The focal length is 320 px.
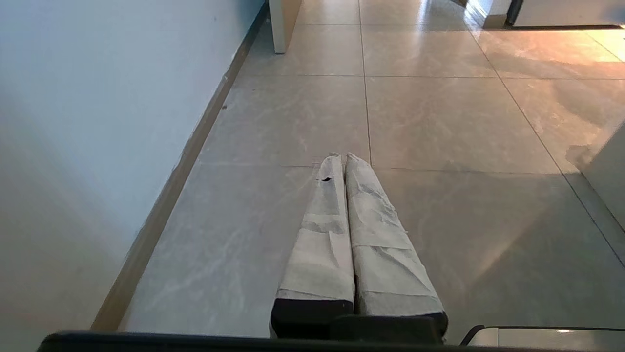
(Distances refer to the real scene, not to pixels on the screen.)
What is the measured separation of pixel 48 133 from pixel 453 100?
4.310 ft

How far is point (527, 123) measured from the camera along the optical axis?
46.68 inches

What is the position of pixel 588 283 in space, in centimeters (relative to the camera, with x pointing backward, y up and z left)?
(-75.8, -24.3, -66.6)

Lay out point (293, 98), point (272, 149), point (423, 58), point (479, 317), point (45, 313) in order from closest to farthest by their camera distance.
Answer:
point (45, 313) → point (479, 317) → point (272, 149) → point (293, 98) → point (423, 58)

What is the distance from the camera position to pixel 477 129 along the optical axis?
3.843 ft

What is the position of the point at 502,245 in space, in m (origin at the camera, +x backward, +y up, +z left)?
(-0.836, -0.169, -0.506)

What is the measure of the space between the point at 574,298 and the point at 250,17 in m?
1.795

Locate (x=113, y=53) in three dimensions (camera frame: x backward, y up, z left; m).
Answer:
(-0.695, 0.283, 0.437)

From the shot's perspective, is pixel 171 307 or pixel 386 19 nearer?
pixel 171 307

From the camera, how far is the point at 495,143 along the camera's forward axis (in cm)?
111.3

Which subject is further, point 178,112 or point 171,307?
point 178,112

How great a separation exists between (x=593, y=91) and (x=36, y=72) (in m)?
1.842

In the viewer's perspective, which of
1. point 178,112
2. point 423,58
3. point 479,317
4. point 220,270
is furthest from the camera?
point 423,58

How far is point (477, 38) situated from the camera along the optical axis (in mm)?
1705

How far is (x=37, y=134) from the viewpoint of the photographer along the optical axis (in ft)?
1.736

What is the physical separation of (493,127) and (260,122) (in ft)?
2.896

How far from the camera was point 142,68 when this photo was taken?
80.1cm

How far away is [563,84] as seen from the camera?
1365mm

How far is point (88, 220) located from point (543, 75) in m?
1.788

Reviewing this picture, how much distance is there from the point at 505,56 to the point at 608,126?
605 millimetres

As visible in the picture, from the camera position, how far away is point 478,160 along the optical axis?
1.057m

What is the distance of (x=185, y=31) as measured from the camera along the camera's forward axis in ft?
3.316

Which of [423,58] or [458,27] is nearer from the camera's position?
[423,58]
